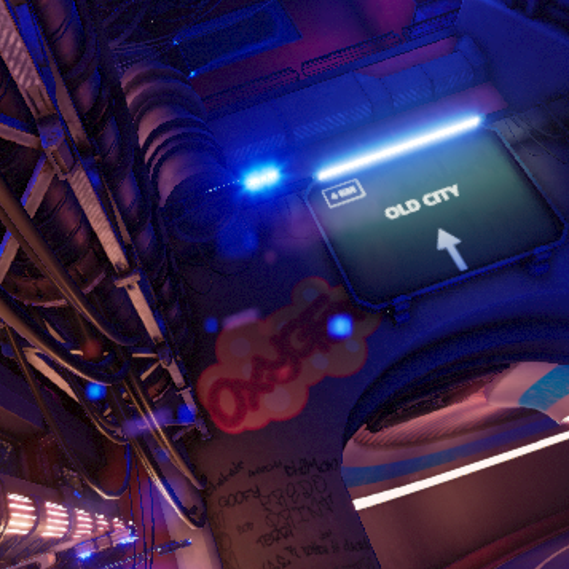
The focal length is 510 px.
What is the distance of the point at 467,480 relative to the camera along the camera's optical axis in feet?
170

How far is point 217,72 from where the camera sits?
39465 mm

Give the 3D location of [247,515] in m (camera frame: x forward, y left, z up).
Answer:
(15.08, 1.13, -7.24)

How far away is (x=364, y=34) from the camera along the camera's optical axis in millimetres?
41234

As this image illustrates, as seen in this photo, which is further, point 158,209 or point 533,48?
point 533,48

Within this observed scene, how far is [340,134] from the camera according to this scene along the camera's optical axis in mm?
25289

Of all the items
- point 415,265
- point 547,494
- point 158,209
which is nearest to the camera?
point 158,209

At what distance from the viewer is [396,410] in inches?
924

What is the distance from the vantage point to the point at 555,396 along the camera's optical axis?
28.5 meters

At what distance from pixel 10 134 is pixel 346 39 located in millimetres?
40676

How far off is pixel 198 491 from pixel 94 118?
417 inches

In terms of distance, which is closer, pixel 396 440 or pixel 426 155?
pixel 426 155

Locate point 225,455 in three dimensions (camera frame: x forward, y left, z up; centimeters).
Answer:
(1597, 193, -561)

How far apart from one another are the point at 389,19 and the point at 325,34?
489 centimetres

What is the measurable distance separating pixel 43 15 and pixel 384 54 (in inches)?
931

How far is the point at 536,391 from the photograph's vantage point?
29117 mm

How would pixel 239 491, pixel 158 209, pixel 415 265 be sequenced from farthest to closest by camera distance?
pixel 415 265
pixel 239 491
pixel 158 209

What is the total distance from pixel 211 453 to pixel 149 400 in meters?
8.54

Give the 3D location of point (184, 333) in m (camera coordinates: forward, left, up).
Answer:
(15.58, 3.17, -1.58)

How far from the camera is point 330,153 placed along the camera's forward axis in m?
24.8

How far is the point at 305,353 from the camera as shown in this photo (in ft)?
58.5

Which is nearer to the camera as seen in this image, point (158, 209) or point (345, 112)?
point (158, 209)

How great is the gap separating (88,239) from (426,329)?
14.2 metres
